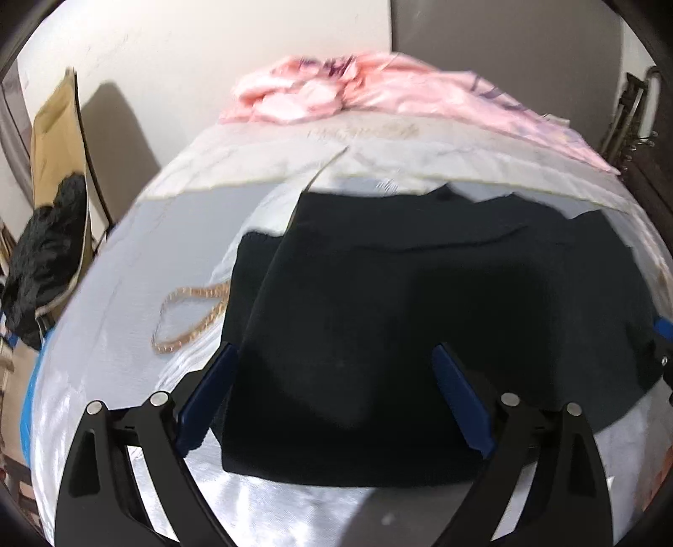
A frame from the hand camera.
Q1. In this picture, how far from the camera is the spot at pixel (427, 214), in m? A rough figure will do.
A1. 0.17 m

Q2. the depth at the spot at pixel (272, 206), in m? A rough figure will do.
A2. 0.25 m

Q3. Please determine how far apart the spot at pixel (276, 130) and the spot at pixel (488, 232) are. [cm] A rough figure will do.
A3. 39 cm

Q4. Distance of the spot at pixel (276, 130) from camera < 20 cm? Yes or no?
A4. No

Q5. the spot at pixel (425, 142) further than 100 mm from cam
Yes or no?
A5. Yes

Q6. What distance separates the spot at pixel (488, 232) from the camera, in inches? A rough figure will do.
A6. 6 in

